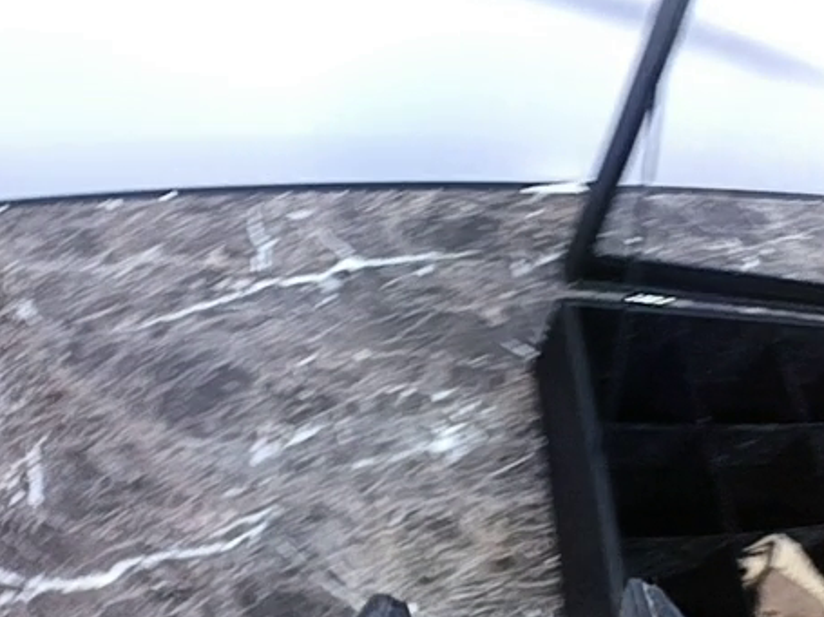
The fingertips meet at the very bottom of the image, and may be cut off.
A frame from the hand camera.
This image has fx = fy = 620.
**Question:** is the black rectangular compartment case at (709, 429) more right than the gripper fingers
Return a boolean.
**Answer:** true

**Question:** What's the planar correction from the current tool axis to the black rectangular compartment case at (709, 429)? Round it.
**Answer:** right 0.12 m; down 0.14 m

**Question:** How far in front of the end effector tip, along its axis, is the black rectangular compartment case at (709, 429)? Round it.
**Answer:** 0.23 m

